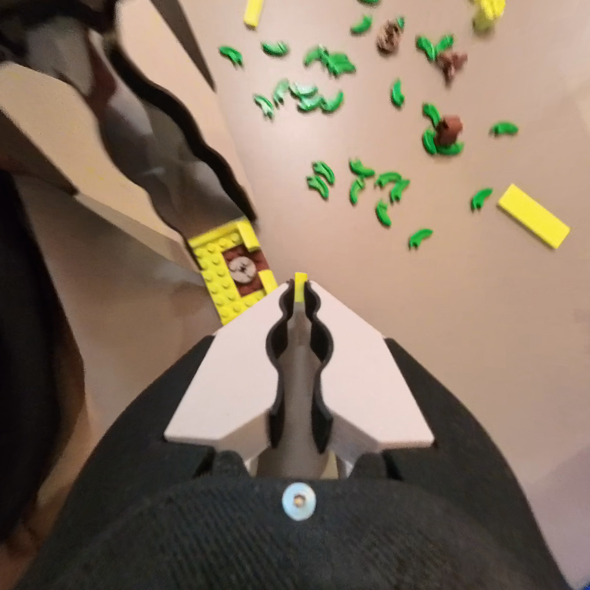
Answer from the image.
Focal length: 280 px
Compute the depth of the spot at 544,51 in camera coordinates.
0.204 m

Tell me how far into the scene the spot at 451,141 sits, measured from the camera.
0.185 m

Give the depth of the spot at 102,40 relative to the camera.
0.133 m

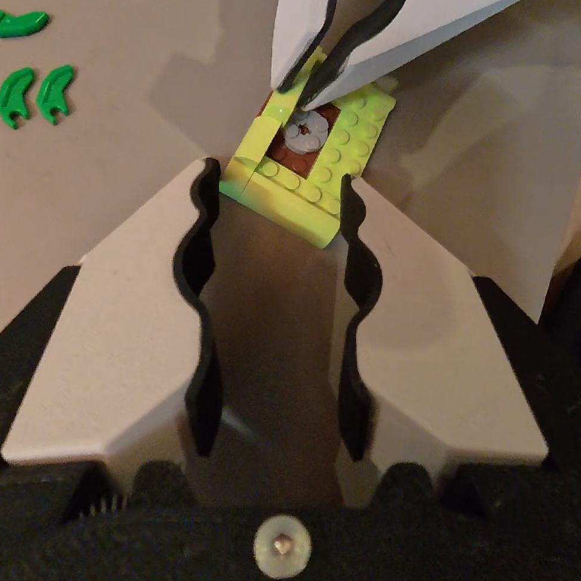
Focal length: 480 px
Compute the depth of the spot at 74,502 in camera coordinates.
0.062 m

Tell me how far into the scene the spot at 118,123 sits, measured from the camera.
0.141 m

Give the depth of the spot at 363,324 relative to the camera.
0.084 m

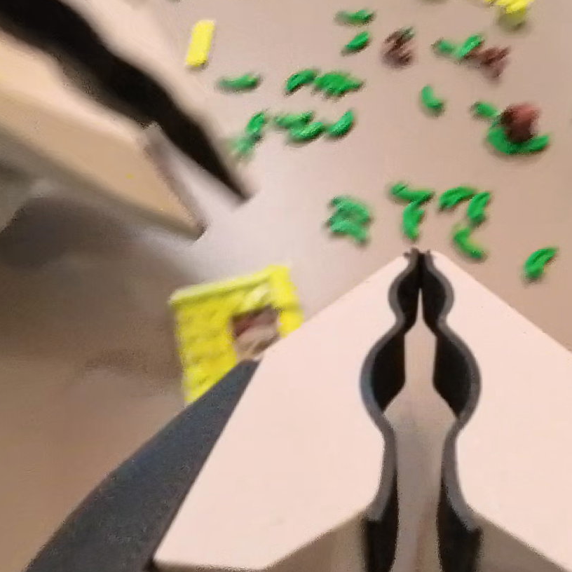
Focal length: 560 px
Compute the depth of the spot at 322,55 in camera coordinates.
0.288 m

Tell me how far into the scene the spot at 61,17 sits, measured from the camera.
0.177 m

Give the depth of the spot at 431,287 relative to the camera.
0.120 m

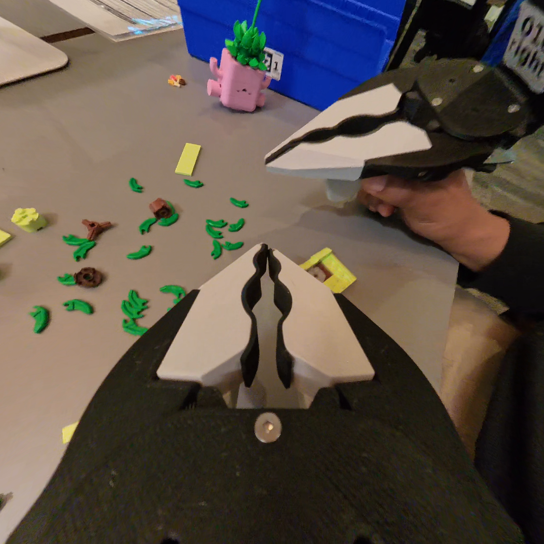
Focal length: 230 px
Compute the depth of the spot at 2,413 in camera coordinates.
0.127 m

Tell me how far into the scene the spot at 73,347 sits, measured from the camera.
0.148 m

Give the depth of the spot at 190,352 relative to the camera.
0.071 m

